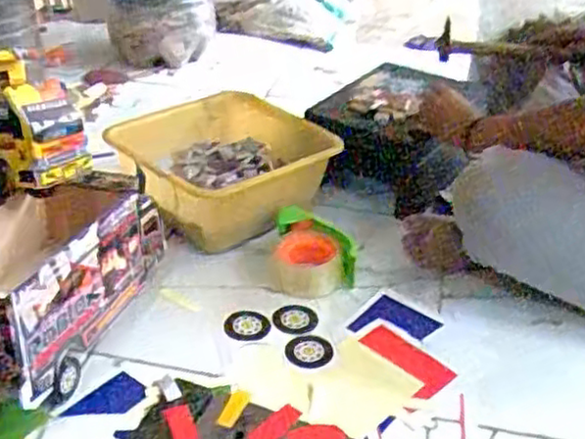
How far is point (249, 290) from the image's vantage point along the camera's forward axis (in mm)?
945

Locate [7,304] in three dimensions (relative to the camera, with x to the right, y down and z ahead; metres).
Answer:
(-0.255, 0.076, 0.647)

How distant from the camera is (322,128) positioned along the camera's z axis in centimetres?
108.4

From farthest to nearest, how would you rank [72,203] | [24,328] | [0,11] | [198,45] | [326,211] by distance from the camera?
[198,45], [0,11], [326,211], [72,203], [24,328]

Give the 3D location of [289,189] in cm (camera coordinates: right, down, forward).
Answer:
(-0.4, -4.2, 100.3)

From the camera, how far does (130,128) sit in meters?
1.097

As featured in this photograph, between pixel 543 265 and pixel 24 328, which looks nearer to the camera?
pixel 24 328

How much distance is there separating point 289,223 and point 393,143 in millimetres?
209

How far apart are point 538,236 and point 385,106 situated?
321 millimetres

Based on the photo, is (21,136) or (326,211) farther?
(326,211)

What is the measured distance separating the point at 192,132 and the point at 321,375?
475 millimetres

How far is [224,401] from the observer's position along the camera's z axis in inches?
20.21

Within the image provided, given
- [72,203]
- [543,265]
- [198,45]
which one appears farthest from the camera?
[198,45]

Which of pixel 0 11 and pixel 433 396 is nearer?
pixel 433 396

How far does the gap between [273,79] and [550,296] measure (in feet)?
2.915

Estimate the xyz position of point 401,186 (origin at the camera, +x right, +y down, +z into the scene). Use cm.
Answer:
(15.8, -4.8, 103.2)

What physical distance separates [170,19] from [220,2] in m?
0.223

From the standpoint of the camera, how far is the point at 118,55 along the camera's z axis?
62.64 inches

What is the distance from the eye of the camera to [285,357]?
33.20 inches

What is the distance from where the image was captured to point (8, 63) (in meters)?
0.759

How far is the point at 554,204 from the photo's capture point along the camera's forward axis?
870 millimetres

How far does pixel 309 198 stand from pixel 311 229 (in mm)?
61

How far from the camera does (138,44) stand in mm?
1555
